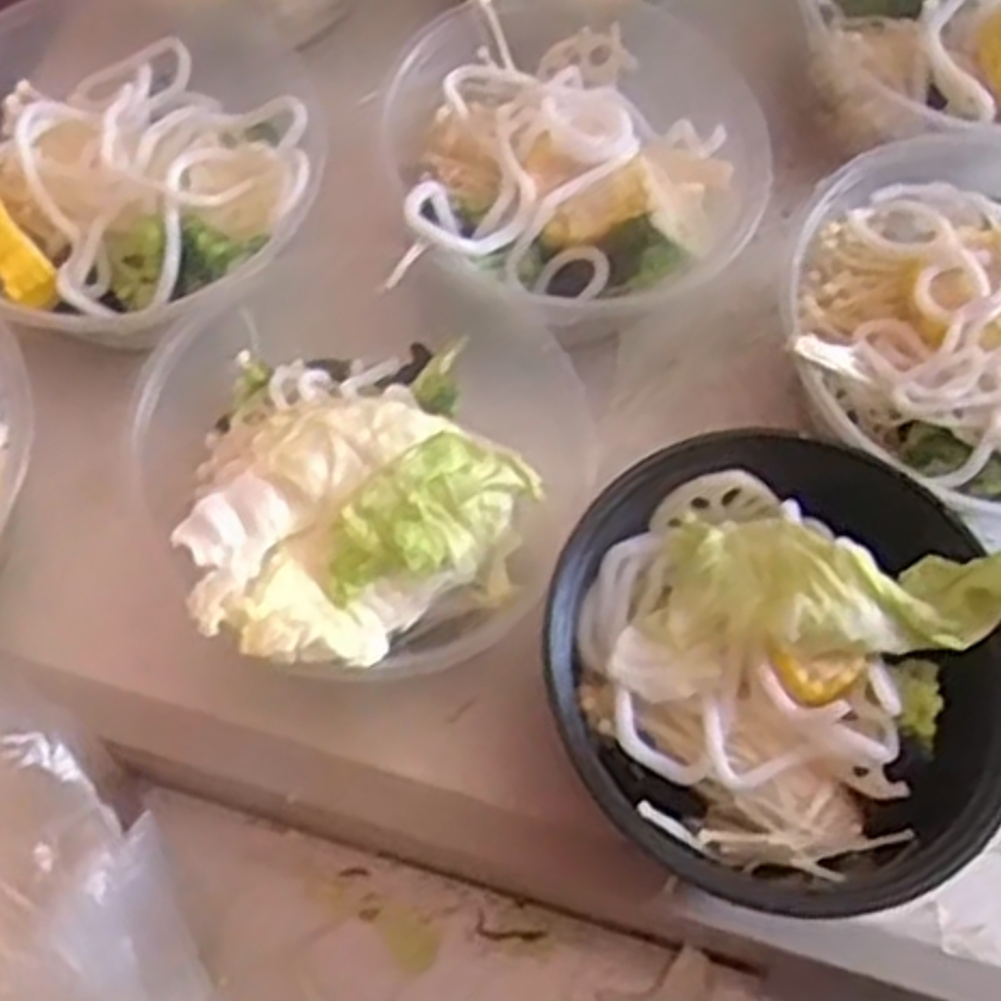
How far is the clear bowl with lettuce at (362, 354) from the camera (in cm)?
52.3
